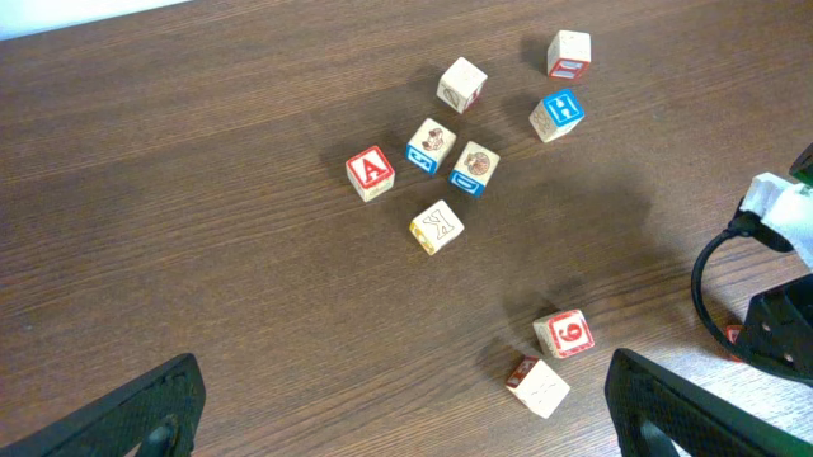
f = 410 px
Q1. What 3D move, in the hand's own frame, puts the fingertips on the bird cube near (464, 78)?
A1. 0.051m to the right, then 0.032m up, then 0.320m forward.

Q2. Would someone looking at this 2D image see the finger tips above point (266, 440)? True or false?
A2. True.

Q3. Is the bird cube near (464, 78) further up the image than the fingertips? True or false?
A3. True.

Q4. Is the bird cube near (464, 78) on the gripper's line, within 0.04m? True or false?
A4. False.

